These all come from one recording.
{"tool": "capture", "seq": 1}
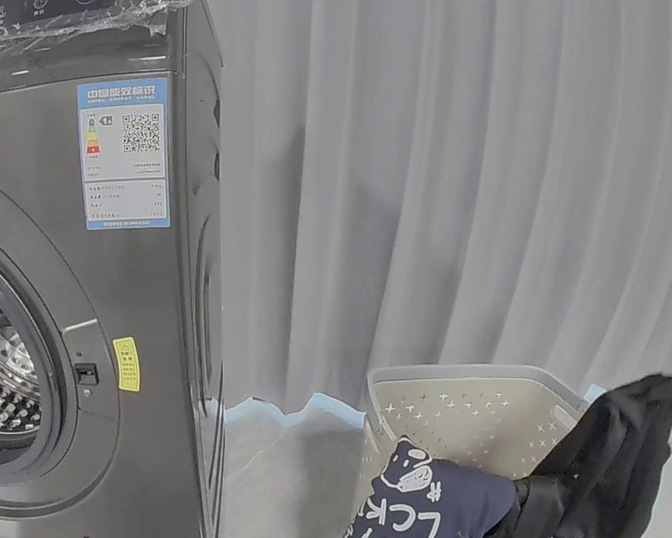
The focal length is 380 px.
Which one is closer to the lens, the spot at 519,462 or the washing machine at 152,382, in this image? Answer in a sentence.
Measured from the camera, the closer of the spot at 519,462 and the washing machine at 152,382 is the washing machine at 152,382.

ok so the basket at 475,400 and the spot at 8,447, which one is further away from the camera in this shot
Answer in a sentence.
Ranking the basket at 475,400 and the spot at 8,447 by depth, the farther comes out as the basket at 475,400.

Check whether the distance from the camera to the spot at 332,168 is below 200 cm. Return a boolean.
True

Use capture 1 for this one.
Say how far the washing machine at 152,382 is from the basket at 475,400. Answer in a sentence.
The estimated distance from the basket at 475,400 to the washing machine at 152,382 is 56.8 cm.

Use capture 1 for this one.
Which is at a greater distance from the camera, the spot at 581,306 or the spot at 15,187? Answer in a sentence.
Of the spot at 581,306 and the spot at 15,187, the camera is farther from the spot at 581,306.

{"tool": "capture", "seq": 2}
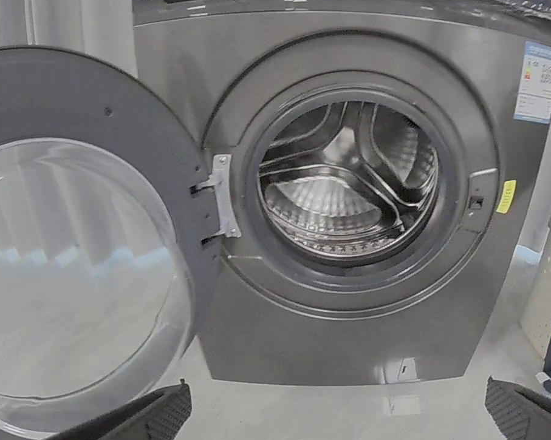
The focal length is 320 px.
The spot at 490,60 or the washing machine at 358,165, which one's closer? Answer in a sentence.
The washing machine at 358,165 and the spot at 490,60 differ in depth, and the closer of them is the spot at 490,60.

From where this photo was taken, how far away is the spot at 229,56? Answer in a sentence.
The image puts the spot at 229,56 at a depth of 37.6 cm.

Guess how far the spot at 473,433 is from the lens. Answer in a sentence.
Looking through the camera, the spot at 473,433 is about 49.1 cm away.

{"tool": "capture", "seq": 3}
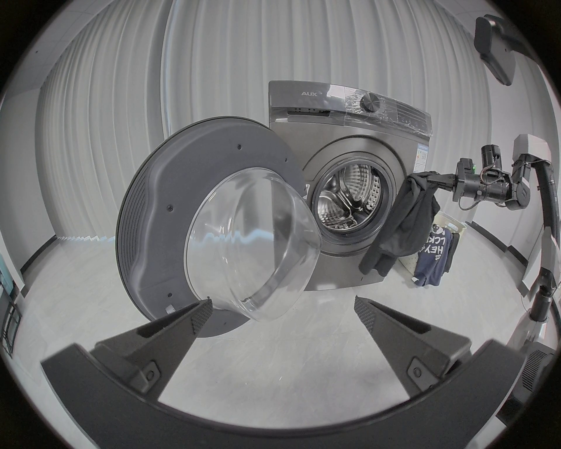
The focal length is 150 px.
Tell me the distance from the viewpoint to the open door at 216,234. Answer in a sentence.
The z-distance from the camera to the open door at 216,234 is 19.2 cm.

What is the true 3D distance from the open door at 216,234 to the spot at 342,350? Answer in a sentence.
The Euclidean distance from the open door at 216,234 to the spot at 342,350 measures 62.8 cm.

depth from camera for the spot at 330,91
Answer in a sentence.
Judging by eye, the spot at 330,91 is 32.8 cm from the camera.

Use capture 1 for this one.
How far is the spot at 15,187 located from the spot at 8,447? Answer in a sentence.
The distance of the spot at 15,187 from the spot at 8,447 is about 36.4 cm.

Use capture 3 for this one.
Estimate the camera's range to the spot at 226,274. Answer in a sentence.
The camera sees the spot at 226,274 at a depth of 19.3 cm.

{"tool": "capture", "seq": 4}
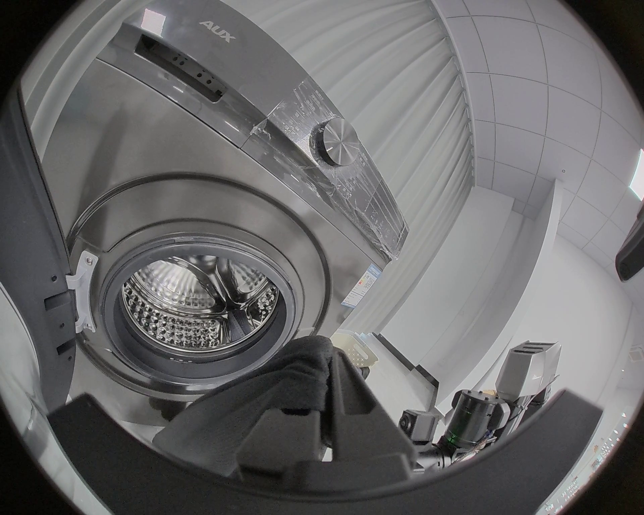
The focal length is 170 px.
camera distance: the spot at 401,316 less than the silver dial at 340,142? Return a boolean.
False

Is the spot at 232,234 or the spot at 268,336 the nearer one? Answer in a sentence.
Of the spot at 268,336 and the spot at 232,234, the one nearer the lens is the spot at 232,234.

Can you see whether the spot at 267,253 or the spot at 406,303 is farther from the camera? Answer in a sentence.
Between the spot at 267,253 and the spot at 406,303, the greater distance from the camera belongs to the spot at 406,303.

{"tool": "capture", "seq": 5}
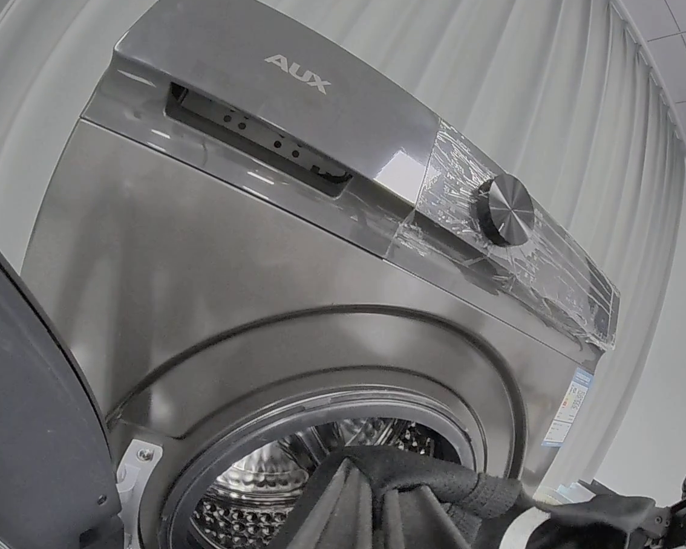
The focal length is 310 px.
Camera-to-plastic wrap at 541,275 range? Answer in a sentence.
From the viewpoint of this photo, the plastic wrap at 541,275 is 26.2 cm away.

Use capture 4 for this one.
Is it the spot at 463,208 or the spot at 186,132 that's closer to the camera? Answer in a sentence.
Of the spot at 463,208 and the spot at 186,132, the lower depth value goes to the spot at 186,132.

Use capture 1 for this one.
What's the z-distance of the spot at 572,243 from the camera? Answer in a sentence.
The spot at 572,243 has a depth from the camera of 103.4 cm.

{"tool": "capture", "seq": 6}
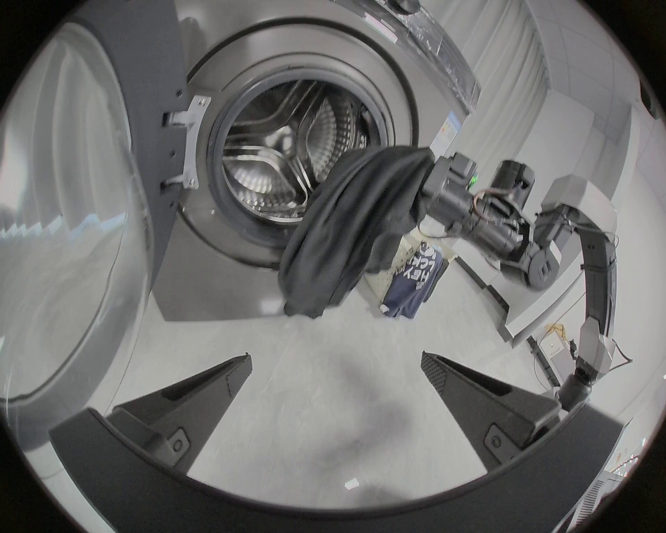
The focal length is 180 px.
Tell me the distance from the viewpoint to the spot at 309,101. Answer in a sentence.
The depth at the spot at 309,101 is 39.5 cm.

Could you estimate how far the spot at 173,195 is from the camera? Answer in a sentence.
Along the camera's viewing axis, the spot at 173,195 is 17.1 cm out.

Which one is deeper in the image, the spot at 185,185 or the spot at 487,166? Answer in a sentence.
Given the spot at 487,166 and the spot at 185,185, the farther one from the lens is the spot at 487,166.

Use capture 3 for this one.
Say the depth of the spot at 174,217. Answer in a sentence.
The spot at 174,217 is at a depth of 15.9 cm.

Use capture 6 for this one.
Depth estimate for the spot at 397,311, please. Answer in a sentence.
The distance from the camera to the spot at 397,311 comes out to 71.6 cm.

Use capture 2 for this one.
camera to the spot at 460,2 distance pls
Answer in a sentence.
The distance from the camera to the spot at 460,2 is 29.5 cm.

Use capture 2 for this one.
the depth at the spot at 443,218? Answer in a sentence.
Judging by eye, the spot at 443,218 is 43.9 cm from the camera.

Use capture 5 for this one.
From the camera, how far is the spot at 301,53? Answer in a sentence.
The spot at 301,53 has a depth from the camera of 17.9 cm.

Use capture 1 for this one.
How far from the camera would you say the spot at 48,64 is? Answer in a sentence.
The distance from the camera to the spot at 48,64 is 22.0 cm.

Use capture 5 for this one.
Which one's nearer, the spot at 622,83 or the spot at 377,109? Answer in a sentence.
Between the spot at 622,83 and the spot at 377,109, the one closer to the camera is the spot at 377,109.

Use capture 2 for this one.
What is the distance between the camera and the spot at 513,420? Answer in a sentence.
The spot at 513,420 is at a depth of 6.6 cm.

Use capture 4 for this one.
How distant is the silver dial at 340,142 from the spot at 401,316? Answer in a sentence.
The spot at 401,316 and the silver dial at 340,142 sit about 250.1 cm from each other.

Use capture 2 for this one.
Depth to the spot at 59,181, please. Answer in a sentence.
From the lens, the spot at 59,181 is about 27.6 cm away.

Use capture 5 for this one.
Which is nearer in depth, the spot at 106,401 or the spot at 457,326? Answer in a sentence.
Comparing how far the spot at 106,401 and the spot at 457,326 are from the camera, the nearer is the spot at 106,401.

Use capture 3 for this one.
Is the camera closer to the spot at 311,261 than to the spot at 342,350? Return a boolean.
True

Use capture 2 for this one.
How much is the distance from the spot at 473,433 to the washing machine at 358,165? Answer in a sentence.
The segment joining the spot at 473,433 and the washing machine at 358,165 has a length of 65.4 cm.

